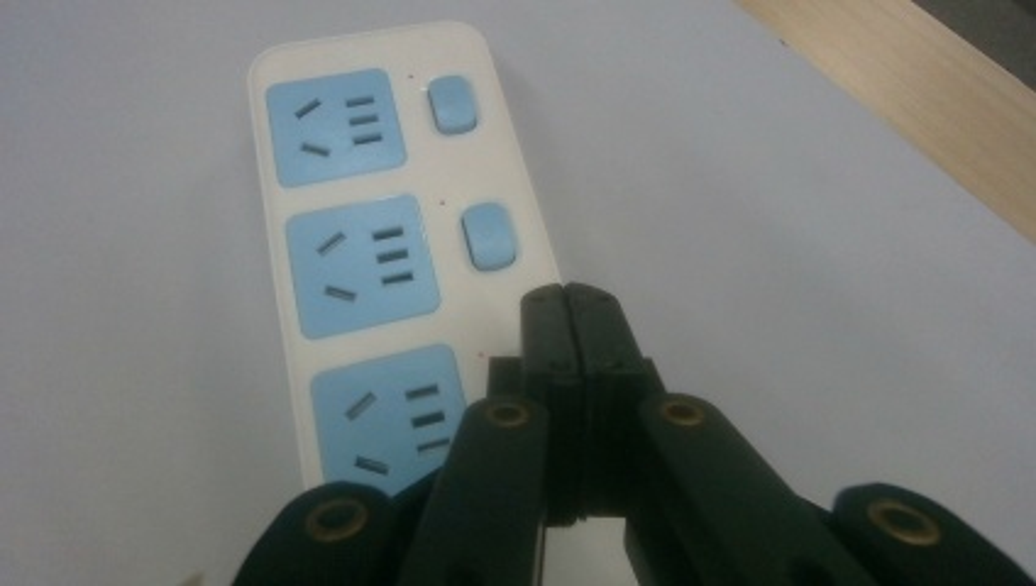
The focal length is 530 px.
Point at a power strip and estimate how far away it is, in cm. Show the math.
Location: (411, 255)
Endpoints: (274, 279), (547, 239)
Apparent size = sqrt((547 - 274)^2 + (279 - 239)^2) = 276 px
Actual size ≈ 7.0 cm
Depth = focal length * actual size / apparent size = 530 * 7.0 / 276 = 13.4 cm
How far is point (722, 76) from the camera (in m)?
0.203
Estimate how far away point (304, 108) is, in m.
0.148
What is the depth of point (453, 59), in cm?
15.8
